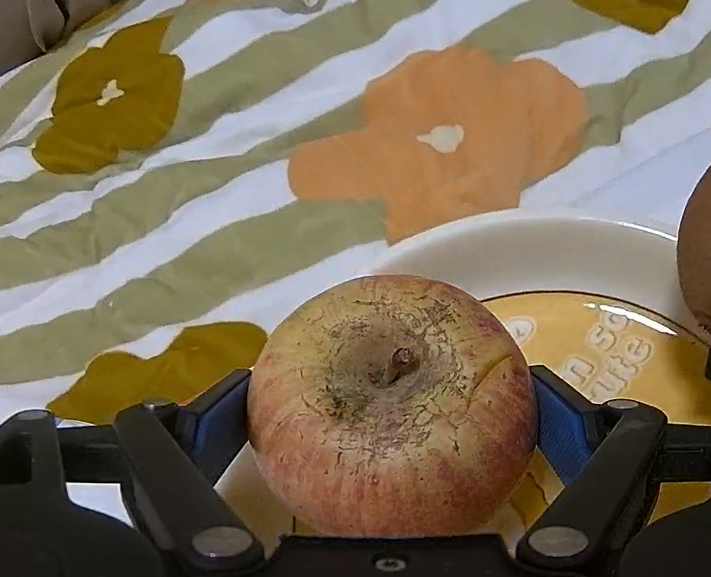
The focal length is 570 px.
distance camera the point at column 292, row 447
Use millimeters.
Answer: About 116 millimeters from the camera.
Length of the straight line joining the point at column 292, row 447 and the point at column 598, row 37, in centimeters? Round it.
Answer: Around 56 centimeters, point to point.
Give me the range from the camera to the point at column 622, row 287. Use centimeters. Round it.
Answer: About 18 centimeters.
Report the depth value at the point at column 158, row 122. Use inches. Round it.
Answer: 25 inches, roughly.
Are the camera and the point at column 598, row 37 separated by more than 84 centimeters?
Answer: nope
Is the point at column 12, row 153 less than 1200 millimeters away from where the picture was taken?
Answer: yep
